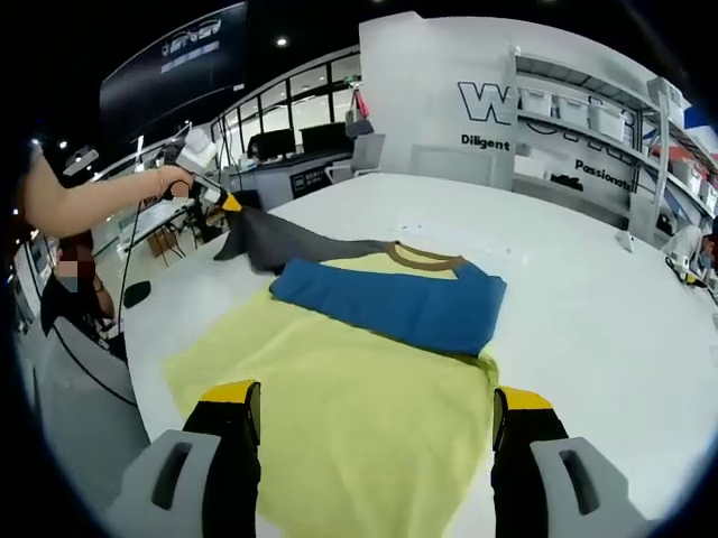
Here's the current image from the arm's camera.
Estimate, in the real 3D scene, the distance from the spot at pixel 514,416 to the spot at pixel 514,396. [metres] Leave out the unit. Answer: 0.016
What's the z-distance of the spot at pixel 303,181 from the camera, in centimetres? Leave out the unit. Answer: 209.9
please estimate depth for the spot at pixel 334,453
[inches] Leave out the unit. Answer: 6.1
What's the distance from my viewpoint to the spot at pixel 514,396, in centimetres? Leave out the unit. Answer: 8.5
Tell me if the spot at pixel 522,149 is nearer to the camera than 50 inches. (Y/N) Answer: N
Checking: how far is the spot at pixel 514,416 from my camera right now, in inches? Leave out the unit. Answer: 2.8
